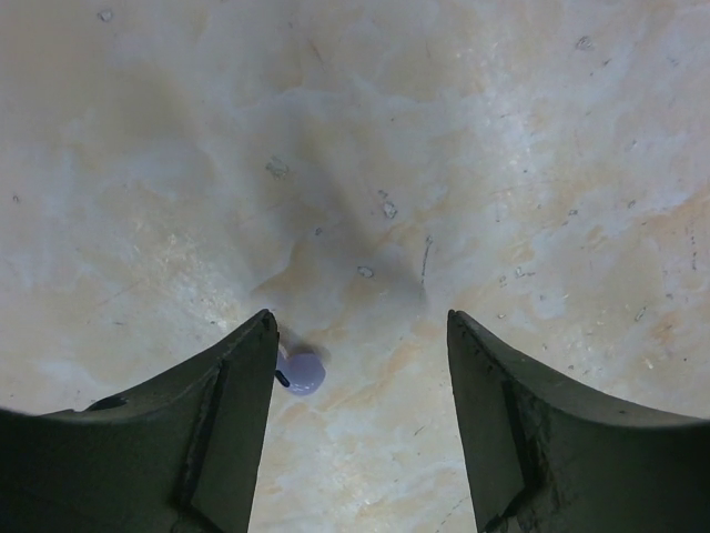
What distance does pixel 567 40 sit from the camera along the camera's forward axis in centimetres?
13.2

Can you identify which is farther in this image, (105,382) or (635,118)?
(105,382)

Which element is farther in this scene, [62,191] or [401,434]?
[401,434]

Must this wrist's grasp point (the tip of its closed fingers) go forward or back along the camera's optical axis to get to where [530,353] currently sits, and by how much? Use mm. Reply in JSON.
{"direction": "forward", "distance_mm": 29}

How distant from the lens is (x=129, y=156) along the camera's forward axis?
0.440 feet

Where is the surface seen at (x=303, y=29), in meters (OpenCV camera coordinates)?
(-0.017, -0.069, 0.125)

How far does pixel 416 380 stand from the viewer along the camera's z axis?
0.585 feet

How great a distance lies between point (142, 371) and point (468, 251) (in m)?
0.13

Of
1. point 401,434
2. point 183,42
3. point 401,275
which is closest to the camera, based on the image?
point 183,42

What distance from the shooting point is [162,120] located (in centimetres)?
13.1

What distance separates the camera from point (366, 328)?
0.546 ft

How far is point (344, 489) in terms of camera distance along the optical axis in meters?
0.20

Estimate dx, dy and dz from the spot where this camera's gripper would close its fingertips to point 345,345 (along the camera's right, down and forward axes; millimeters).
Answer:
(-7, 11, 20)

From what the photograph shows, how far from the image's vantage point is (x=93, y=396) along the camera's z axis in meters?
0.17

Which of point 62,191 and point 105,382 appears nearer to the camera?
point 62,191

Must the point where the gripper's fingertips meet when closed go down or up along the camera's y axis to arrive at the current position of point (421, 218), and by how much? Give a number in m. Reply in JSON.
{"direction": "up", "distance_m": 0.036}

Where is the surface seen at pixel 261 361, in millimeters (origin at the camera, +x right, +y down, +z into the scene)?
(-29, 27, 126)

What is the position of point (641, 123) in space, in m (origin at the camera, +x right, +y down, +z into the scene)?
(0.095, -0.048, 0.144)

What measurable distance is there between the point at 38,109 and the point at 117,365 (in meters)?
0.09

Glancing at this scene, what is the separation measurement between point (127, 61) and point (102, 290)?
0.08 metres

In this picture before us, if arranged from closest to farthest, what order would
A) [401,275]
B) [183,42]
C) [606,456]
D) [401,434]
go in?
[606,456] < [183,42] < [401,275] < [401,434]

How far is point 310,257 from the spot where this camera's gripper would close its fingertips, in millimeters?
30

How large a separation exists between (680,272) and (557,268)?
0.171 ft

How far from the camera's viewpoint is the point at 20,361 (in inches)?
6.26

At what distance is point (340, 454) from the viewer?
7.52 inches

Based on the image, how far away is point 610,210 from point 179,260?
15.5cm

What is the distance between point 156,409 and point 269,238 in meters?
0.09
